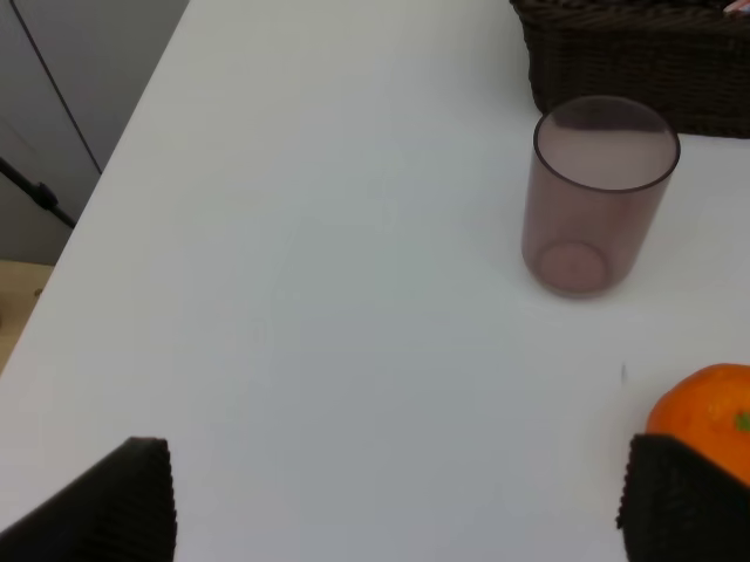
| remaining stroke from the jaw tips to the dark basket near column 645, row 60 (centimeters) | 30.4 |
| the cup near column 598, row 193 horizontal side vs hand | right |
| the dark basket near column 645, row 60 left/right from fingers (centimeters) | right 14.2 |
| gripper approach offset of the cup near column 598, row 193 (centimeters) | 19.7 |
